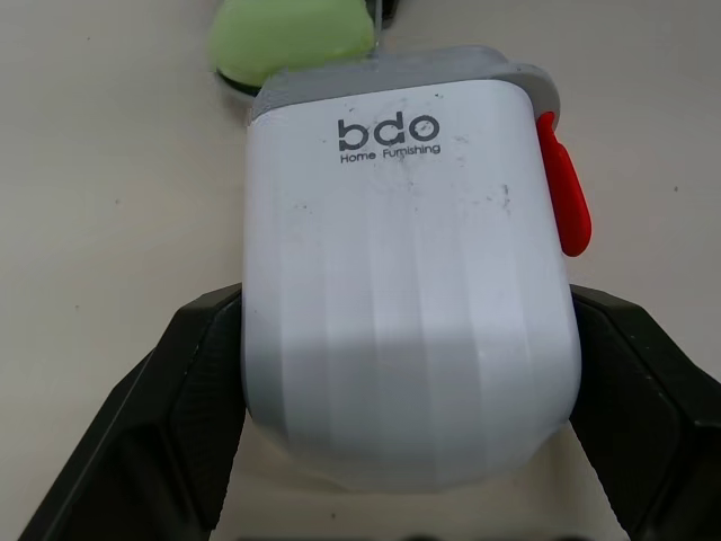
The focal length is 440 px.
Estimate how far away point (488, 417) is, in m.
0.07
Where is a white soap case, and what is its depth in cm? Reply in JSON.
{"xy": [406, 294], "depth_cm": 7.4}
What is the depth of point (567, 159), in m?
0.10
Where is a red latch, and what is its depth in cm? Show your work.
Location: (562, 186)
Edge pixels: (550, 113), (580, 254)
Span in the image = sqrt((580 - 550)**2 + (254 - 113)**2) = 144 px
Real span ~ 3.3 cm
Depth = focal length * real span / span in the image = 440 * 3.3 / 144 = 10.1 cm
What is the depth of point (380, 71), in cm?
9.2
